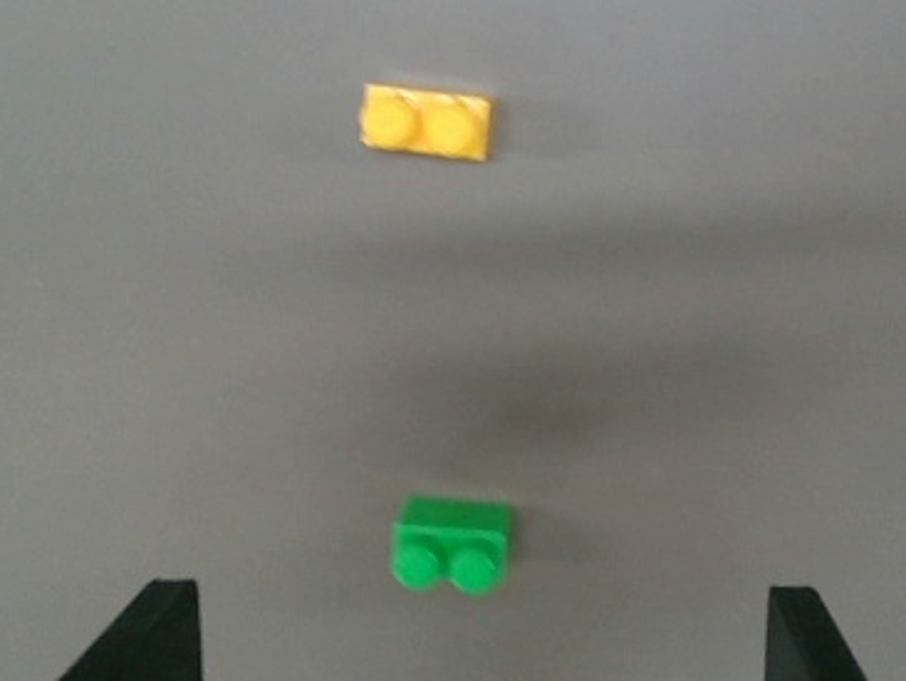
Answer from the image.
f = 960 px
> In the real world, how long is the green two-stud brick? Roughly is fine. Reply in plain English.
Measured along its longest side, the green two-stud brick is about 6cm.
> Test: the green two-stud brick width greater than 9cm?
no
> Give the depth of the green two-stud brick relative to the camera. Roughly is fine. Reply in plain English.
The green two-stud brick appears at a camera distance of 54cm.
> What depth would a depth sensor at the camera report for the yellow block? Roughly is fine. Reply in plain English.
Looking through the camera, the yellow block is about 49cm away.
